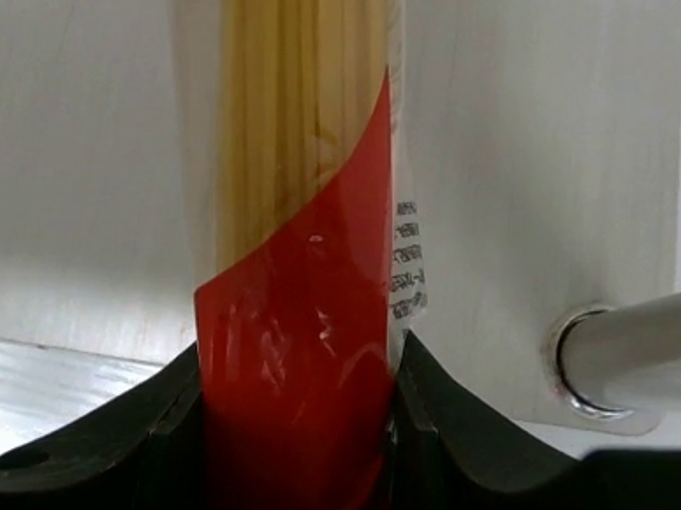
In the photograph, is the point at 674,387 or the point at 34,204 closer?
the point at 674,387

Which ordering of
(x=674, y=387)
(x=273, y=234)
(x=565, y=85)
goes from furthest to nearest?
(x=565, y=85) → (x=674, y=387) → (x=273, y=234)

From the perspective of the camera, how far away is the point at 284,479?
95 mm

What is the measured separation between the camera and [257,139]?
0.321 ft

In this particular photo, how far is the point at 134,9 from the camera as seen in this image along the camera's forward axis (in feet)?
0.650

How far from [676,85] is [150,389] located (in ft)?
0.574

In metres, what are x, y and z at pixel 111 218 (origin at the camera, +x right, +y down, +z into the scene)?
(-0.061, -0.010, 0.185)

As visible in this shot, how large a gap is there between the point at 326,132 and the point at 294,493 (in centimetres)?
5.0

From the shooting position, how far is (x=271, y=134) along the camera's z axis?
0.098m

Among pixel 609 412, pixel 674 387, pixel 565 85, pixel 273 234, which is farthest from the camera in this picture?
pixel 565 85

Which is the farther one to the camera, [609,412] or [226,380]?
[609,412]

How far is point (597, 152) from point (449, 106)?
4.4 cm

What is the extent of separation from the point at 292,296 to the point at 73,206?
0.112 m

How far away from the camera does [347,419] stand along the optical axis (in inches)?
3.77

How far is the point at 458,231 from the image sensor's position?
18.8cm

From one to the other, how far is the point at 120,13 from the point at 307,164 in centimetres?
13.0

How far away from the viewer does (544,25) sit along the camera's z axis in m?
0.202

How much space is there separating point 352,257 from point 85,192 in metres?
0.114

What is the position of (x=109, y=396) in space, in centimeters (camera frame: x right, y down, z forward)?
(-8.0, 4.9, 24.1)

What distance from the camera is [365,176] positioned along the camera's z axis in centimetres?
9.9

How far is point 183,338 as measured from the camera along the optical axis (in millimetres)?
181

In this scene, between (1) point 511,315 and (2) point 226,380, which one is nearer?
(2) point 226,380

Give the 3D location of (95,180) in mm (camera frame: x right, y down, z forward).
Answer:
(-67, -20, 187)
